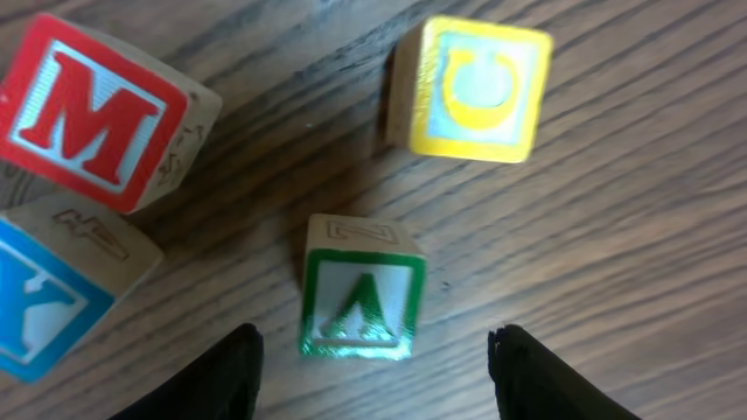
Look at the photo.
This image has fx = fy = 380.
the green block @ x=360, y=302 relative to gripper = 0.3 cm left, 1.1 cm up and 0.4 cm forward
